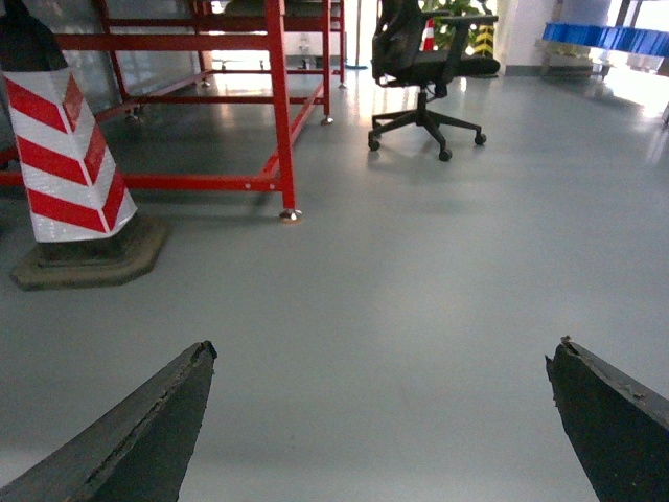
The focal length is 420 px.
In camera coordinates, the spot at pixel x=62, y=279 has a depth of 1.103 m.
Checking the spot at pixel x=37, y=235 against the spot at pixel x=83, y=466, the one with less depth is the spot at pixel x=83, y=466.
The depth of the spot at pixel x=51, y=265 is 1.148 m.
